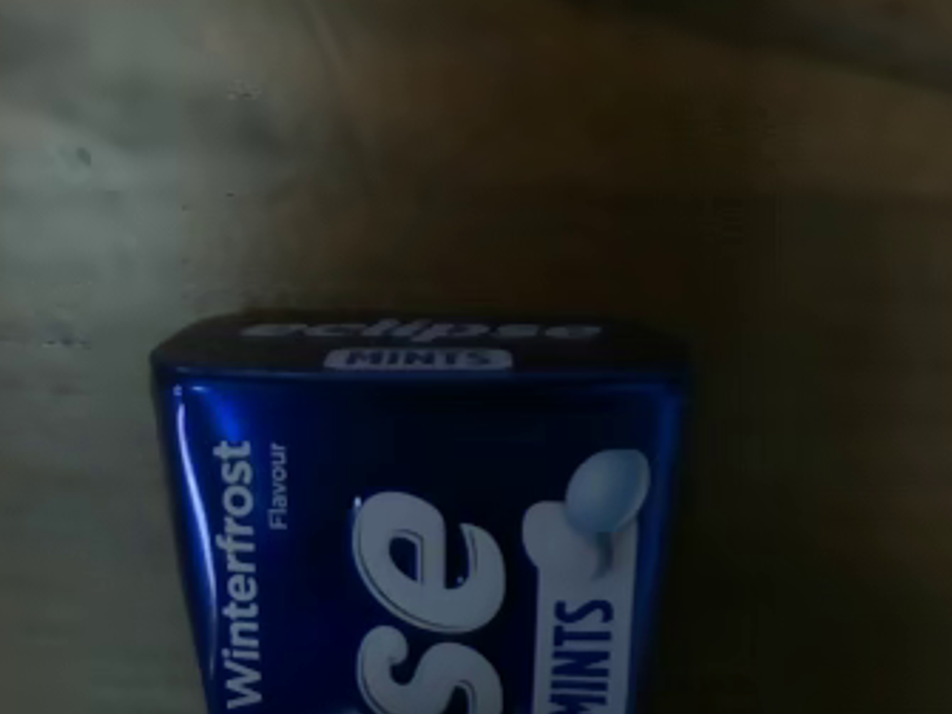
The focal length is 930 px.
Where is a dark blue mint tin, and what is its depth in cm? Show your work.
Position in the image: (419, 462)
Opposite edges: (194, 627), (649, 627)
Apparent size = 649 − 194 = 455 px
True size ≈ 3.3 cm
Distance = focal length × true size / apparent size = 930 × 3.3 / 455 = 6.7 cm
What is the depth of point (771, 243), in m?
0.08
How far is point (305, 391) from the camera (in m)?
0.07
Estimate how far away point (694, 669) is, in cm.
9.6
